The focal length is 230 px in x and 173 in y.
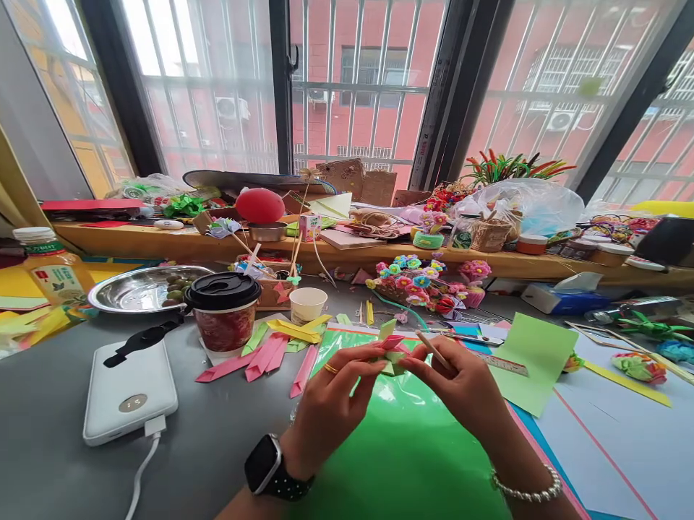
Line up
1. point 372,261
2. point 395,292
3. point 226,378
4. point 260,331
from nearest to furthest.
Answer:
point 226,378 → point 260,331 → point 395,292 → point 372,261

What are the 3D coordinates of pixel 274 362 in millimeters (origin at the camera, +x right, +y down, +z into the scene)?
(-105, 195, 334)

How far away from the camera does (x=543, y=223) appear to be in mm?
565

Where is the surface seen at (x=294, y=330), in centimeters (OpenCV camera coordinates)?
(-8.7, 15.5, 38.3)

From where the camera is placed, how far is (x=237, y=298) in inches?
11.40

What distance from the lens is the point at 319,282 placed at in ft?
2.04

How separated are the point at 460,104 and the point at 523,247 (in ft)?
2.70

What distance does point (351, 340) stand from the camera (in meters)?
0.39

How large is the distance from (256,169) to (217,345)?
1.17m

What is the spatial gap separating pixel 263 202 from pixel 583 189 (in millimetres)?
1380

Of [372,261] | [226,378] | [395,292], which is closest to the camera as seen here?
[226,378]

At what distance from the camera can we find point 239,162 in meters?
1.17

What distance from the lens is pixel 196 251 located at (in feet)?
2.11

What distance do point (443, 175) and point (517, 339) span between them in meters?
0.94

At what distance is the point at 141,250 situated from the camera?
0.68m

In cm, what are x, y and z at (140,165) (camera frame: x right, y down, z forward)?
(-98.7, -60.1, 110.2)

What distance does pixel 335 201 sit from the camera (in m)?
0.94

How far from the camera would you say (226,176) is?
89.2cm

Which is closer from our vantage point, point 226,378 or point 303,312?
point 226,378

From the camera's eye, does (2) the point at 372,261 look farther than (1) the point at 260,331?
Yes

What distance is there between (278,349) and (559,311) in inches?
25.20

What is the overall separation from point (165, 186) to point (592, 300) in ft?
4.95

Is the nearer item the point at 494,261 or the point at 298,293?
the point at 298,293
